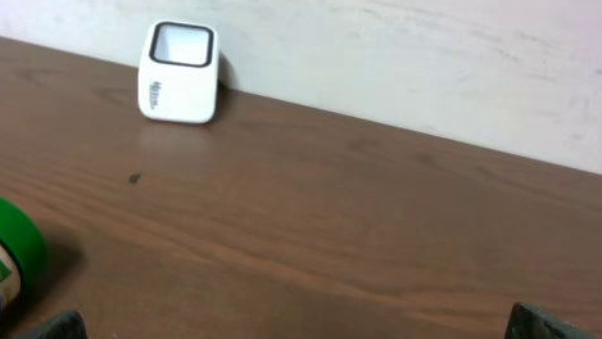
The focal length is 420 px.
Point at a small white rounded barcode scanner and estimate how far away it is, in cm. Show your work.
Position in the image: (180, 53)
Opposite edges: (139, 68), (217, 75)
Apparent size = √((217 − 139)² + (75 − 68)²) = 78 px
Actual size ≈ 8.6 cm
Depth = focal length × actual size / apparent size = 420 × 8.6 / 78 = 46.3 cm
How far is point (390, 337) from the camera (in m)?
0.287
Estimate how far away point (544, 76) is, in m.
0.510
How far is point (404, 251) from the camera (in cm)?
36.5
